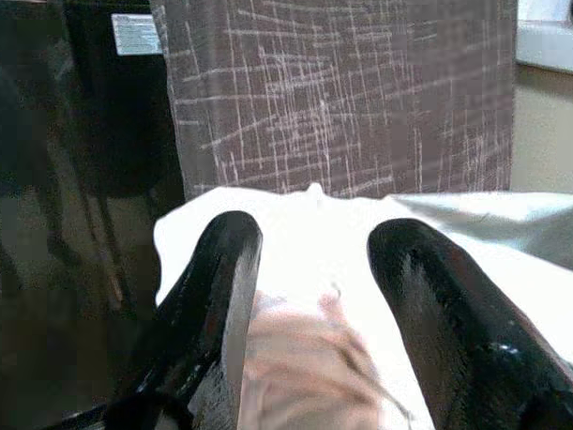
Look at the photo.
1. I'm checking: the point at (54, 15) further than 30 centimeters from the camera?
yes
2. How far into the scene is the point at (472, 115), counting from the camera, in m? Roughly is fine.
around 0.39 meters
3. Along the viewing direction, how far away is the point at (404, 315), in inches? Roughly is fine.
around 3 inches
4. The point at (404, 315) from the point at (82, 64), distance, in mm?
around 524 millimeters
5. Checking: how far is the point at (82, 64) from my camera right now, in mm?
around 473 millimeters
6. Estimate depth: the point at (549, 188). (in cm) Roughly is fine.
around 43 centimeters
